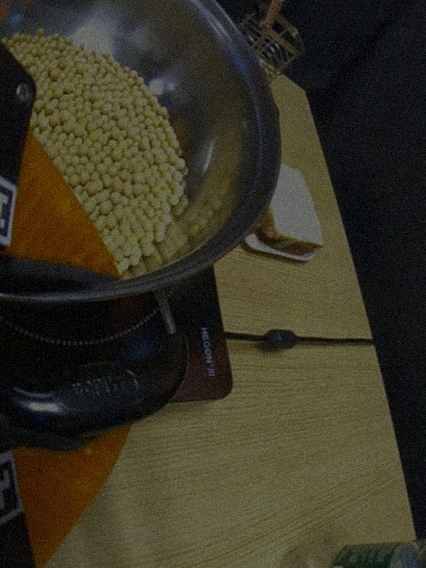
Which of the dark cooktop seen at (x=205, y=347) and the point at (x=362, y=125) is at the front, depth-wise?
The nearer to the camera, of the dark cooktop seen at (x=205, y=347) and the point at (x=362, y=125), is the dark cooktop seen at (x=205, y=347).

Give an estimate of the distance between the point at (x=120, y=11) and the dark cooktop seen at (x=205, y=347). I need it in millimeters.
The distance from the point at (x=120, y=11) to the dark cooktop seen at (x=205, y=347) is 248 millimeters.

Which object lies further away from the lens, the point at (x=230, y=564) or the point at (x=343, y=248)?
Between the point at (x=230, y=564) and the point at (x=343, y=248), the object deeper in the scene is the point at (x=343, y=248).

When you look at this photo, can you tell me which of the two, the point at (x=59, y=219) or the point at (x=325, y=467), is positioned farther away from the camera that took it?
Measured from the camera, the farther of the point at (x=59, y=219) and the point at (x=325, y=467) is the point at (x=325, y=467).

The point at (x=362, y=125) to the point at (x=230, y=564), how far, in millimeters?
Between the point at (x=362, y=125) and the point at (x=230, y=564), the distance is 723 millimeters.

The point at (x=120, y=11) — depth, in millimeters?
The depth of the point at (x=120, y=11) is 249 millimeters.

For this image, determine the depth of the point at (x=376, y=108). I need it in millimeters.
From the viewpoint of this photo, the point at (x=376, y=108) is 677 millimeters away.

